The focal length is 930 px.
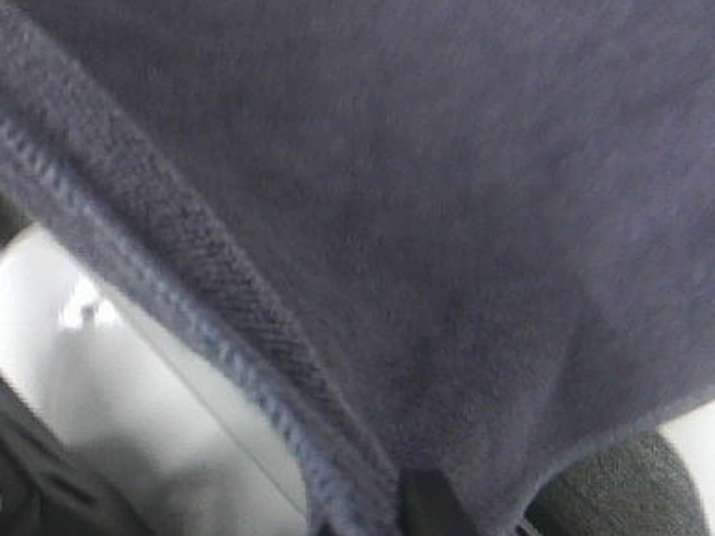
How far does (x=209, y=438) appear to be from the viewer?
555 millimetres

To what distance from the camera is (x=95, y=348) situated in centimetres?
59.8

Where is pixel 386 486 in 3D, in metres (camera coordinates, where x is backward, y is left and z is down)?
(-0.108, -0.003, 0.026)

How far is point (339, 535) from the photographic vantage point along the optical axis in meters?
0.097

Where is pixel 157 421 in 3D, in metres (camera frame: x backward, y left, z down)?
(-0.570, 0.122, 0.094)

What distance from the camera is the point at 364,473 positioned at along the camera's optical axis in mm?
106

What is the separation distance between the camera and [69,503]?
36.2 centimetres

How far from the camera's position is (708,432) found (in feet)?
0.967

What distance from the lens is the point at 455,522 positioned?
0.101m

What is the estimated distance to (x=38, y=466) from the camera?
0.354 m

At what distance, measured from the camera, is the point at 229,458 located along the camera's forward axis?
21.48 inches

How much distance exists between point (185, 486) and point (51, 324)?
14.8 cm

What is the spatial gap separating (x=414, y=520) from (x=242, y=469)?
1.491 ft

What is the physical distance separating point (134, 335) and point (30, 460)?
0.777ft

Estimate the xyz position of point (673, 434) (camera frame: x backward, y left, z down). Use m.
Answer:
(-0.298, -0.102, 0.054)
